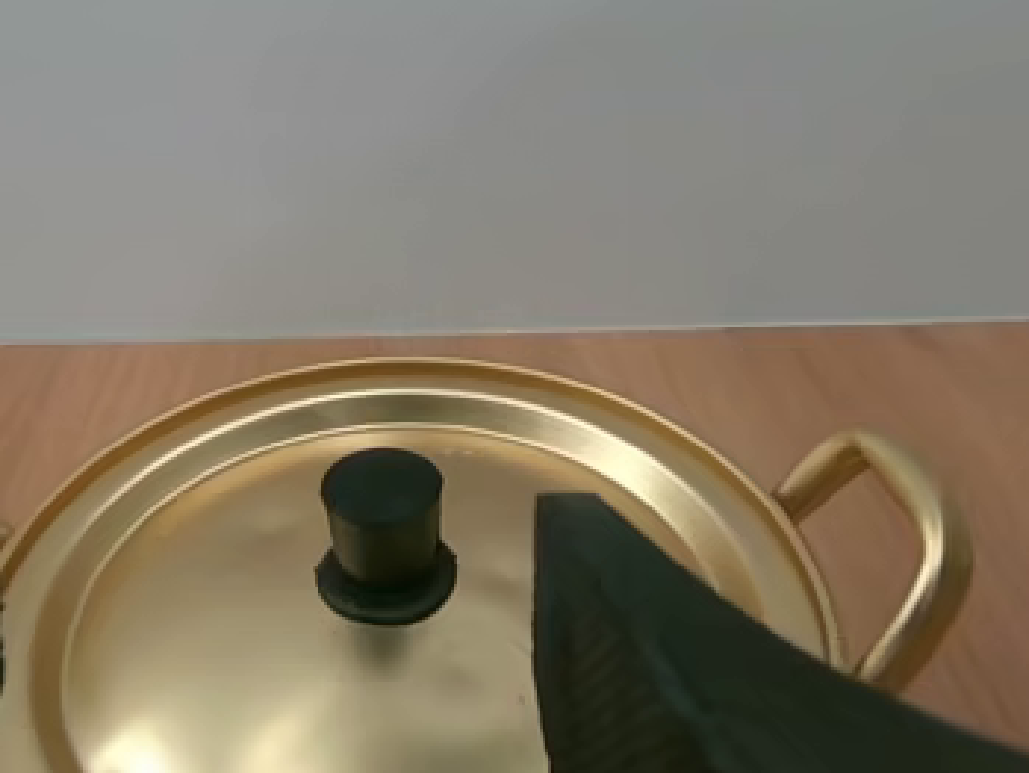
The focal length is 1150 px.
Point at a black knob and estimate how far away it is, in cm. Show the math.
Pixel: (387, 573)
Endpoints: (386, 449), (386, 624)
Size in the image = 624 - 449 = 175 px
Real size ~ 3.3 cm
Distance from the camera = focal length * real size / size in the image = 1150 * 3.3 / 175 = 21.7 cm
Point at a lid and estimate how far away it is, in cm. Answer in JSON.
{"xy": [257, 759], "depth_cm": 19.7}
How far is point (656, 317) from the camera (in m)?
0.45
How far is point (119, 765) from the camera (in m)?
0.20
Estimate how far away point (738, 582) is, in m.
0.24
